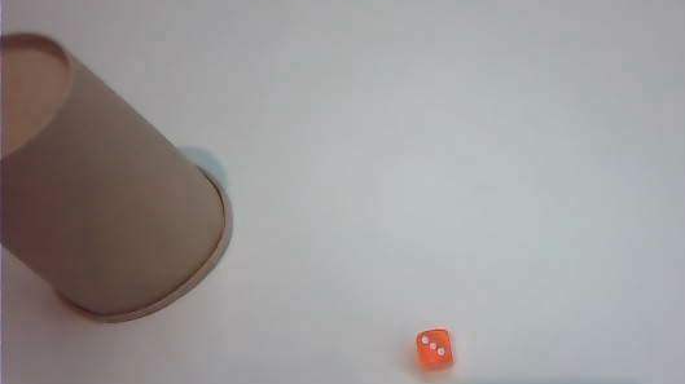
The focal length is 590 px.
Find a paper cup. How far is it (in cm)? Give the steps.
Pixel: (104, 201)
Edges: (15, 255), (139, 115)
Span in the image = √((139 − 15)² + (255 − 115)²) = 187 px
Actual span ≈ 6.2 cm
Distance = focal length × actual span ÷ span in the image = 590 × 6.2 ÷ 187 = 19.6 cm
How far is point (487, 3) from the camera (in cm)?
30.6
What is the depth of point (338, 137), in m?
0.272
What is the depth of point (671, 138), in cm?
25.5
